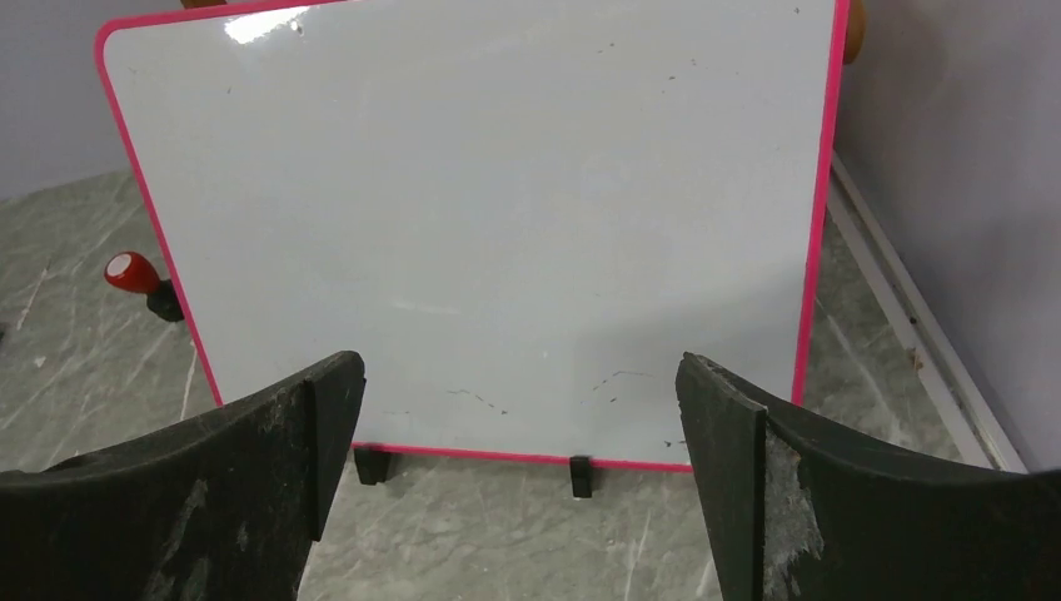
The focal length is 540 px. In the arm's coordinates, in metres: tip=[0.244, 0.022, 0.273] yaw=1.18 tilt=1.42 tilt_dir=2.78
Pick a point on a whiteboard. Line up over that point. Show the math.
Whiteboard: at (476, 213)
Spot straight below the gripper: (601, 524)
Offset right in the image ≈ -0.051 m
Offset up in the image ≈ 0.145 m
Image right, in the arm's axes = (cos(yaw), sin(yaw)) = (cos(1.18), sin(1.18)) = (0.381, 0.925)
Image up, in the arm's axes = (-sin(yaw), cos(yaw)) = (-0.925, 0.381)
Move = offset right × image right + offset up × image up = -0.051 × (0.381, 0.925) + 0.145 × (-0.925, 0.381) = (-0.154, 0.008) m
Target = tip + move = (0.244, 0.022) + (-0.154, 0.008) = (0.090, 0.030) m
Length of the move = √((-0.154)² + 0.008²) = 0.154 m
Lined up before moving (within 0.02 m)? 0.154 ≥ 0.02, so no
